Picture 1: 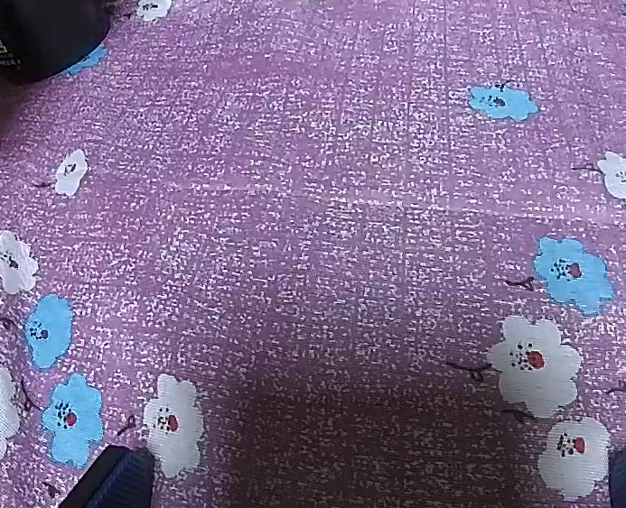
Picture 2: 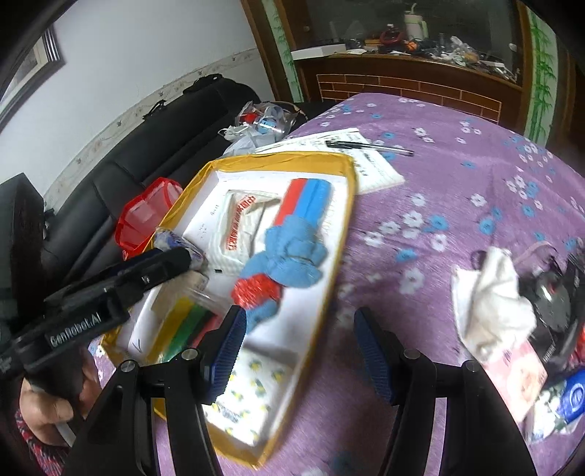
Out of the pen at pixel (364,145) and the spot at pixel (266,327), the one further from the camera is the pen at pixel (364,145).
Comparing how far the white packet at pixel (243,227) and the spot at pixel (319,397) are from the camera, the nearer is the spot at pixel (319,397).
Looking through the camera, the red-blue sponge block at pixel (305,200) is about 10 in away.
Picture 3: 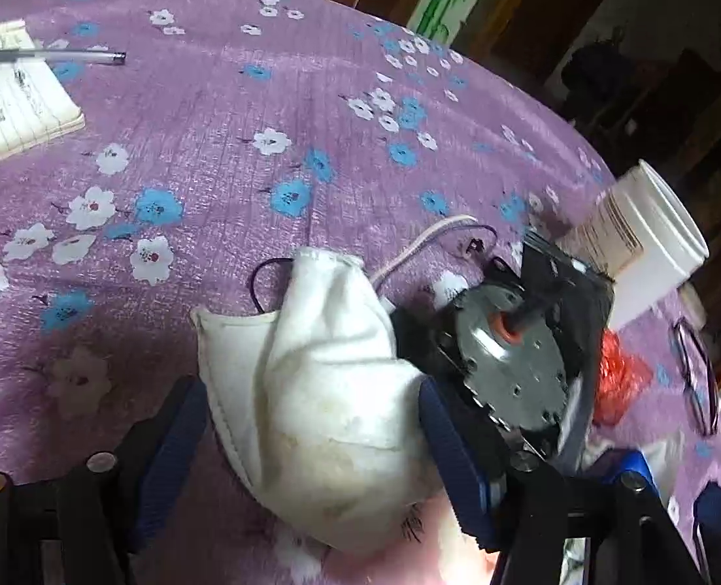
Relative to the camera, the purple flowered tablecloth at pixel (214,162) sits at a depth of 8 in.
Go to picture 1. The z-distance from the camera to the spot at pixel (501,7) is 9 in.
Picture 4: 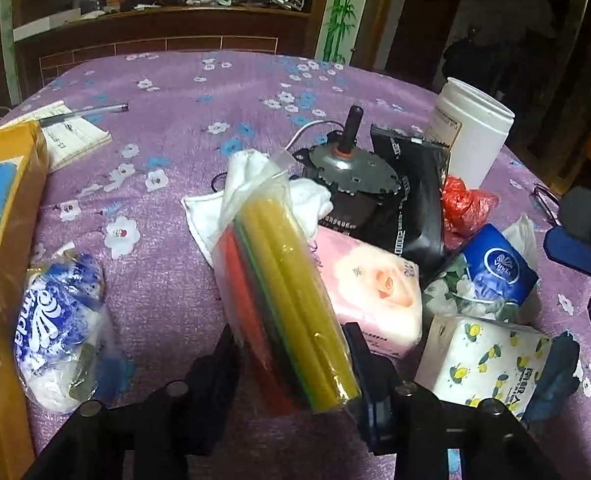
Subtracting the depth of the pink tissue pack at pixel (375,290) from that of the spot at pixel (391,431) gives -3 in.
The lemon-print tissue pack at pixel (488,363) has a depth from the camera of 4 in.
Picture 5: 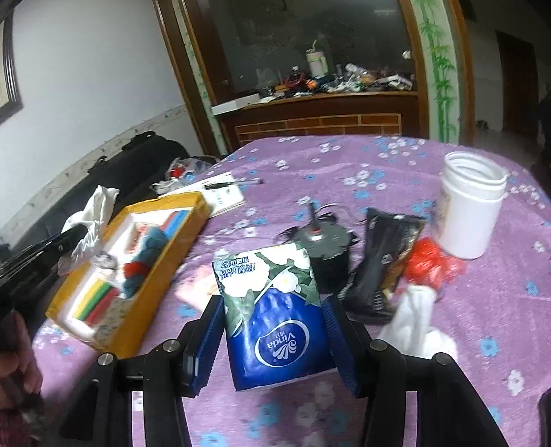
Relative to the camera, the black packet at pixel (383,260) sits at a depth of 8 in.
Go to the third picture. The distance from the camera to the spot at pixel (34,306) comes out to 4 in.
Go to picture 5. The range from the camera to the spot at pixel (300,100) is 43 in.
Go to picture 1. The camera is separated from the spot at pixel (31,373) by 5 in.
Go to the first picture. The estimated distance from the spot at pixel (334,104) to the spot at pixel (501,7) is 4 in.
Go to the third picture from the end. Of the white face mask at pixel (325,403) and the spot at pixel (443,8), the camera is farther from the spot at pixel (443,8).
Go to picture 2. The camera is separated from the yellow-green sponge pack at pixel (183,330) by 7 in.
